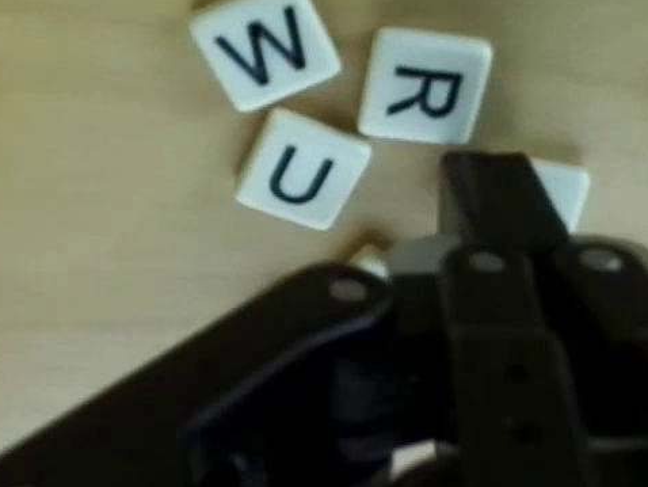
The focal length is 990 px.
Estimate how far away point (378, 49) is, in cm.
15.7
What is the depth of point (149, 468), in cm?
9.1
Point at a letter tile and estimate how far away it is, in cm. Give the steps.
Location: (426, 84)
Opposite edges: (366, 78), (481, 97)
Size in the image = √((481 − 366)² + (97 − 78)²) = 117 px
True size ≈ 1.9 cm
Depth = focal length × true size / size in the image = 990 × 1.9 / 117 = 16.1 cm
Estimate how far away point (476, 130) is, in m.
0.169
